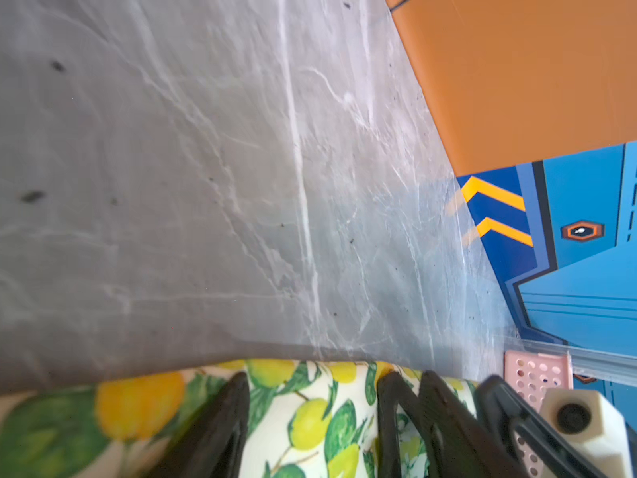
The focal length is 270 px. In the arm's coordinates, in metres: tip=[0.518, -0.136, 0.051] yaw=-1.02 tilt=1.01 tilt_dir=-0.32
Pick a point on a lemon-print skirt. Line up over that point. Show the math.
Lemon-print skirt: pixel (92, 430)
Where the gripper would land: (295, 370)
Error right in the image ≈ -0.063 m
Error up in the image ≈ 0.005 m (measured parallel to the ground, though from here the point appears below the landing spot)
Image right, in the arm's axes = (cos(yaw), sin(yaw)) = (cos(-1.02), sin(-1.02)) = (0.523, -0.852)
Image up, in the arm's axes = (-sin(yaw), cos(yaw)) = (0.852, 0.523)
Move = error right · image right + error up · image up = -0.063 · (0.523, -0.852) + 0.005 · (0.852, 0.523) = (-0.029, 0.056) m
Goal = tip + move = (0.518, -0.136) + (-0.029, 0.056) = (0.489, -0.080) m
Length of the move = √((-0.029)² + 0.056²) = 0.063 m
Lined up already (within 0.02 m)? 0.063 ≥ 0.02, so no
